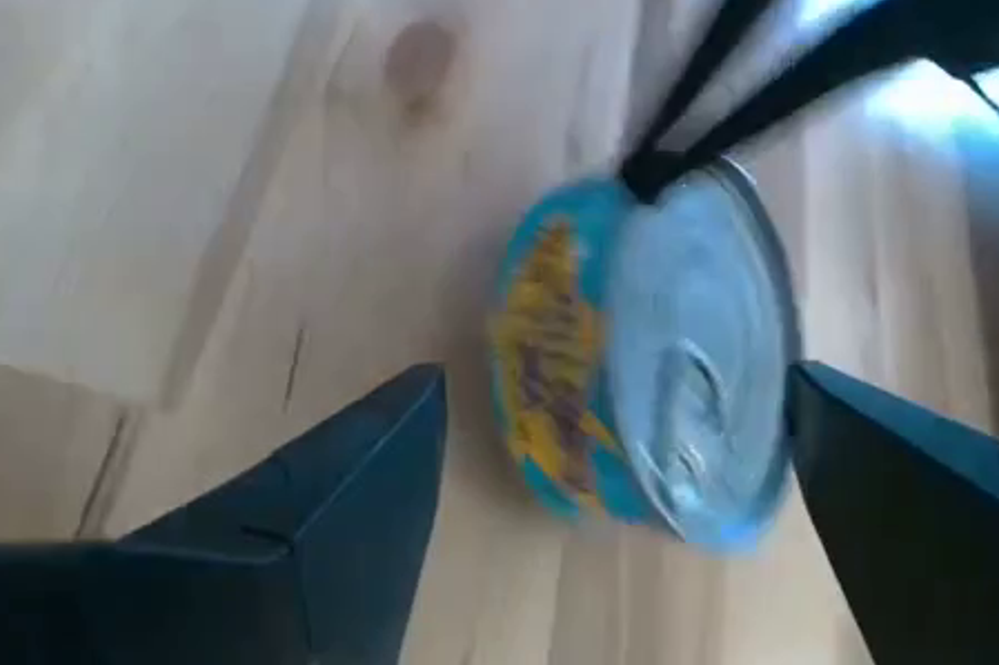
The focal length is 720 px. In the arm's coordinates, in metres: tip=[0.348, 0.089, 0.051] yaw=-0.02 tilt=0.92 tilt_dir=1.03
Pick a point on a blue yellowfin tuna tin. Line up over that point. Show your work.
Blue yellowfin tuna tin: at (644, 332)
Going straight down, the gripper lands at: (446, 448)
Error right in the image ≈ 0.018 m
Error up in the image ≈ 0.016 m
Image right, in the arm's axes = (cos(yaw), sin(yaw)) = (cos(-0.02), sin(-0.02)) = (1.000, -0.020)
Image up, in the arm's axes = (-sin(yaw), cos(yaw)) = (0.020, 1.000)
Move = error right × image right + error up × image up = 0.018 × (1.000, -0.020) + 0.016 × (0.020, 1.000) = (0.018, 0.016) m
Goal = tip + move = (0.348, 0.089) + (0.018, 0.016) = (0.366, 0.105) m
Distance to move = √(0.018² + 0.016²) = 0.024 m
Lined up before the move (within 0.02 m)? 0.024 ≥ 0.02, so no
